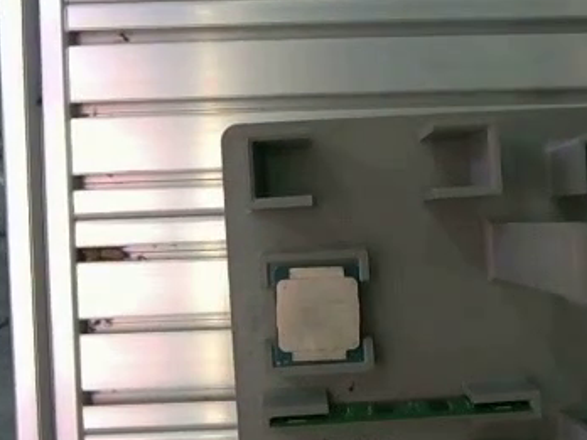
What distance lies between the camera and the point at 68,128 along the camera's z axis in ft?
1.229

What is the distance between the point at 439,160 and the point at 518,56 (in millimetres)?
75

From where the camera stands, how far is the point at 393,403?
1.193ft

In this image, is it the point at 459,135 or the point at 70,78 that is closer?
the point at 459,135

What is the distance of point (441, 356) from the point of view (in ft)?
1.194

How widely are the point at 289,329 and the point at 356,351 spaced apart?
38 mm

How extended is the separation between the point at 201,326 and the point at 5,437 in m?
1.002

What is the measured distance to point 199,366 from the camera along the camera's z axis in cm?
37.2

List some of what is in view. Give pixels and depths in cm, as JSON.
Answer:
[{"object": "cpu", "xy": [316, 314], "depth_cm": 34.9}, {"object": "grey plastic holder tray", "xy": [442, 331], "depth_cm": 36.4}, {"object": "narrow green circuit strip", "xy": [400, 405], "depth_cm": 36.2}]

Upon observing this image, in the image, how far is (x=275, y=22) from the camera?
0.371 m

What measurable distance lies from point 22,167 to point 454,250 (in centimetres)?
24.0

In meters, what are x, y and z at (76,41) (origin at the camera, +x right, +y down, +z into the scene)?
(-0.120, -0.099, 0.376)

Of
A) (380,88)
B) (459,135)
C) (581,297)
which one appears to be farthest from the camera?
(380,88)

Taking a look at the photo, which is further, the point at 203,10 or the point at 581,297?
the point at 203,10

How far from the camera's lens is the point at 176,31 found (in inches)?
14.69

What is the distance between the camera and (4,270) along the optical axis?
119.8 centimetres

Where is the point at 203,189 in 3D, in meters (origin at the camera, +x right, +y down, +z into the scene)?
(-0.049, -0.017, 0.371)

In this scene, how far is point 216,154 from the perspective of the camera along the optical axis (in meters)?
0.370
